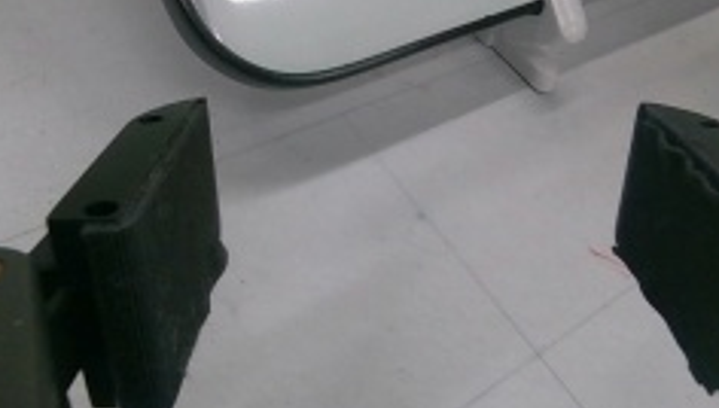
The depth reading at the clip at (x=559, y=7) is 20.4 centimeters.
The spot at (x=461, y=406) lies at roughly 15.7 centimeters from the camera.
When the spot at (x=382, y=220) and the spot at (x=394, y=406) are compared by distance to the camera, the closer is the spot at (x=394, y=406).
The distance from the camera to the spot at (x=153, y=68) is 20.1 centimeters.
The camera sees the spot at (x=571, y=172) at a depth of 20.9 centimeters.
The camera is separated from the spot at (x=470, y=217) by 19.1 centimeters.
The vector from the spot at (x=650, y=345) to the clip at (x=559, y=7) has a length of 10.5 centimeters.
